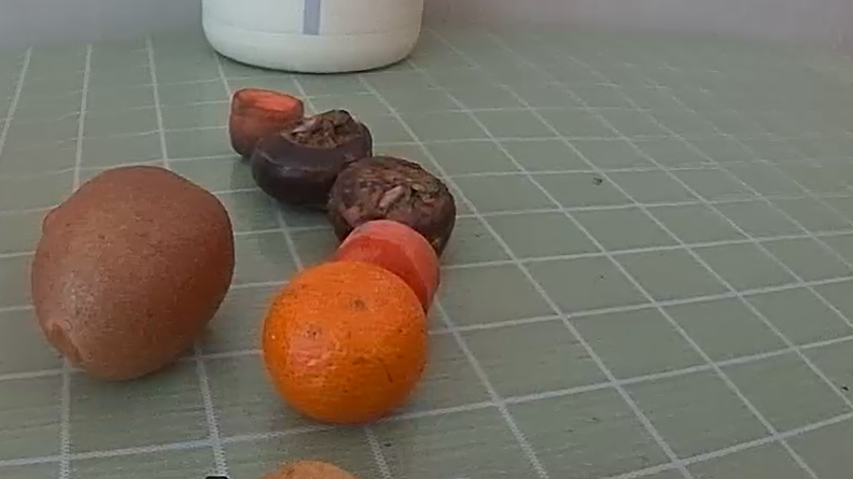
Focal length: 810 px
Q1. To push the kiwi aside, should the gripper travel along the left or right part of the frame?
A1. Left

Q2. After a horizontal flip of the image, would the mandarin at (346, 340) sit on the left side of the kiwi?
A2. Yes

